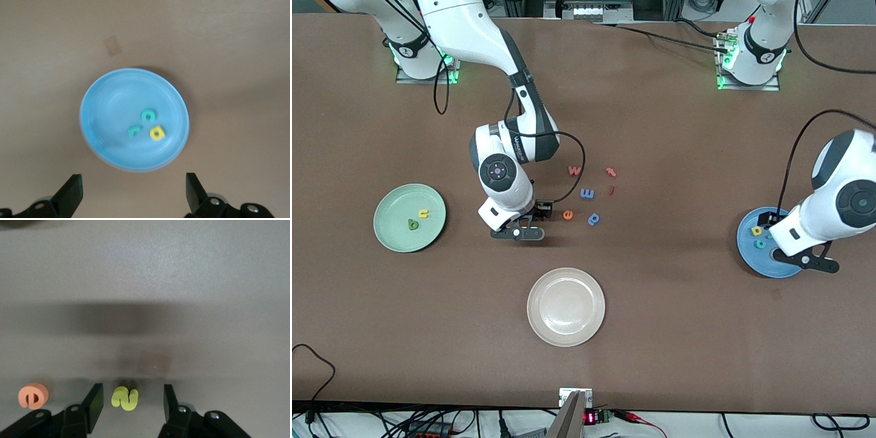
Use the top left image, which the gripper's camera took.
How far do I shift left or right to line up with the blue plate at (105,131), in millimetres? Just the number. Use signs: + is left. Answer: +71
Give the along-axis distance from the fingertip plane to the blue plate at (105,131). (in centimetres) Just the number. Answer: 18
